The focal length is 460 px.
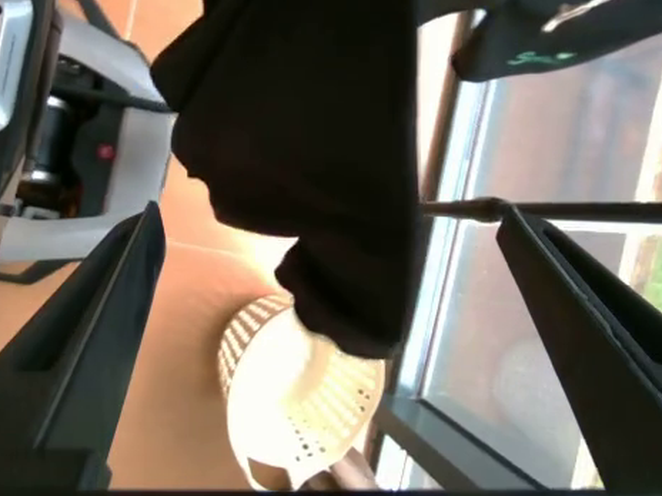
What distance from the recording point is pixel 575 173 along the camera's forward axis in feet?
4.01

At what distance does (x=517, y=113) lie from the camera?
1.42 meters

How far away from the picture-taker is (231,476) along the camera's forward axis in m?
1.33

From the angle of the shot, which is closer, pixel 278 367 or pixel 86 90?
pixel 86 90

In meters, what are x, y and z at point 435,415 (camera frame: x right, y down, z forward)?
(0.312, 0.501, 1.394)

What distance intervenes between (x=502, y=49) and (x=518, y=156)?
0.62 m

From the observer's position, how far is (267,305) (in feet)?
4.08

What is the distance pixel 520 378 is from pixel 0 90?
51.05 inches

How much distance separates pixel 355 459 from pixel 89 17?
4.128 ft

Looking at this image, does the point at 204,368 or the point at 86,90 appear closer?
the point at 86,90

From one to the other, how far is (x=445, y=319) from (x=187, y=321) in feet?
2.63

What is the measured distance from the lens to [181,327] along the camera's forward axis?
1233mm

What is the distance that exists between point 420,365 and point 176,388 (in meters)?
0.76

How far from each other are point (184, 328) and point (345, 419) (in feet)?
1.62

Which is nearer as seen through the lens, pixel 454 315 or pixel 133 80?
pixel 133 80

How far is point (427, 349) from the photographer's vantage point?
1.51 metres

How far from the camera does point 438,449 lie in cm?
114.2

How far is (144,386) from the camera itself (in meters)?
1.21

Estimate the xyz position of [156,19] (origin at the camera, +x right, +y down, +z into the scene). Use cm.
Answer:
(-43.6, -57.2, 111.2)

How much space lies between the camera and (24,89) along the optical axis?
1.100ft

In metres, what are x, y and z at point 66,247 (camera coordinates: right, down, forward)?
(-0.543, -0.001, 0.905)
